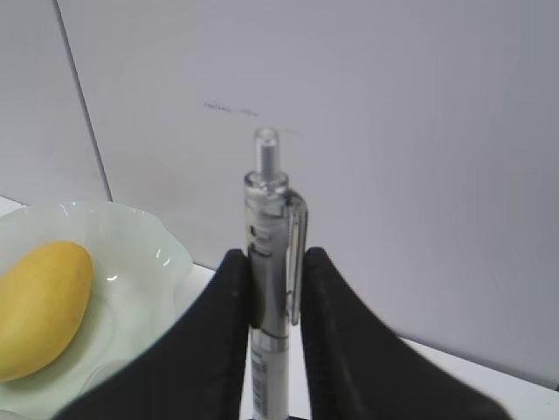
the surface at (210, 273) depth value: 39.4 cm
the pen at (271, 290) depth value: 10.9 cm
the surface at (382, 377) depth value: 6.5 cm
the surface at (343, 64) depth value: 23.6 cm
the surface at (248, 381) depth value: 29.8 cm
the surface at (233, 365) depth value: 8.2 cm
